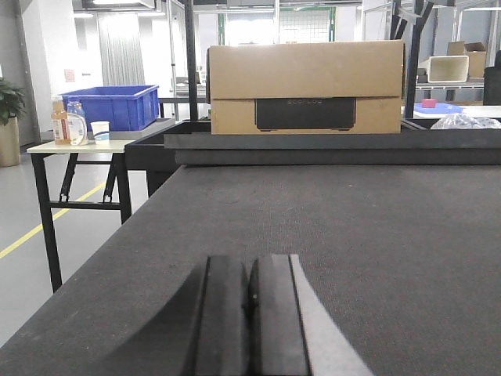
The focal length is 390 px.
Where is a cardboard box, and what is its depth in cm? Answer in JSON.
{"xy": [305, 87], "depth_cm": 94.7}
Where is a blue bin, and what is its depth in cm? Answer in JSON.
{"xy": [113, 106], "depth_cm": 153.7}
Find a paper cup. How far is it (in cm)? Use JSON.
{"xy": [100, 130], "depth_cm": 145.9}
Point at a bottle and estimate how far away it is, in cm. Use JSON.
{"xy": [62, 124], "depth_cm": 153.7}
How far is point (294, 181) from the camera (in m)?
0.812
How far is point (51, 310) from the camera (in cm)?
40.3
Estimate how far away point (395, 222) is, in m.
0.591
